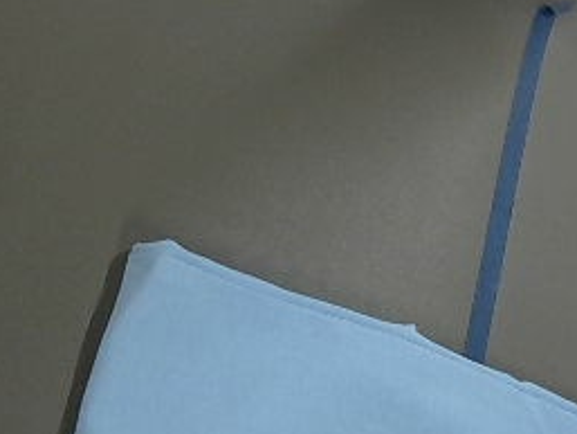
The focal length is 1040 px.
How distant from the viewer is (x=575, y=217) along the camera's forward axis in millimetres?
446

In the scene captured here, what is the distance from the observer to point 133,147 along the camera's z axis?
0.362 metres

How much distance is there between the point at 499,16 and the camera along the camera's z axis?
0.462m

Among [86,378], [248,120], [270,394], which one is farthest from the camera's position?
[248,120]

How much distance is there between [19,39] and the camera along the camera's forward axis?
13.99 inches

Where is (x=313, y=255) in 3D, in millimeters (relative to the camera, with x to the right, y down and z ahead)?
(9, 14, 381)

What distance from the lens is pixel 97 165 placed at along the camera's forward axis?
0.354m

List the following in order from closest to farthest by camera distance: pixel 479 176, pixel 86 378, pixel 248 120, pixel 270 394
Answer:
pixel 86 378 < pixel 270 394 < pixel 248 120 < pixel 479 176

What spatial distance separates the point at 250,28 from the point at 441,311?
130 millimetres

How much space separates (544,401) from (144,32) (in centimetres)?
20.8

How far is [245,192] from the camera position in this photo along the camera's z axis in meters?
0.377

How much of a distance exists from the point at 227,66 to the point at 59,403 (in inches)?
5.55

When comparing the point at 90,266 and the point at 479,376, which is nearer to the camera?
the point at 90,266

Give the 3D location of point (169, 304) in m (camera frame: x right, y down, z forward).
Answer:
(-0.040, 0.029, 0.349)

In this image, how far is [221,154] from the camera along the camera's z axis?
377mm

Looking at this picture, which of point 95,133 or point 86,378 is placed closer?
point 86,378

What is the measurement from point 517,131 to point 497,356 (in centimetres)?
10.0

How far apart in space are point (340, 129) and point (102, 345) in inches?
5.12

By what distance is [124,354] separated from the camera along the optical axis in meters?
0.336

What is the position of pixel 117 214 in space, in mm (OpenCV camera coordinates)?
(-58, -1, 352)

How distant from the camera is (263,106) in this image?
392mm

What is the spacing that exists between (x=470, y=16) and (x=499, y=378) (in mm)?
157

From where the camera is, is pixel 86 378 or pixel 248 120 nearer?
pixel 86 378
